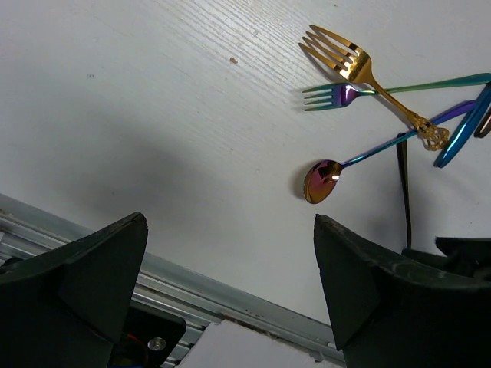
1. Tell me if the iridescent fork located at (337, 94) is further right than the fingers. (yes/no)
yes
2. Which way should the end effector shift to line up with the iridescent spoon located at (322, 180), left or right?
right
3. How far must the fingertips go to be at the gold fork located at (360, 65), in mm?
approx. 204 millimeters
4. How far should I advance the hand so its fingertips are level with the iridescent fork located at (337, 94), in mm?
approx. 168 millimeters
5. what's the side-to-side gap from the fingers to the blue knife located at (460, 130)
(Unit: mm)
right by 245 millimeters
6. How far does the arm still need to advance before the fingertips are even with the iridescent spoon located at (322, 180), in mm?
approx. 112 millimeters
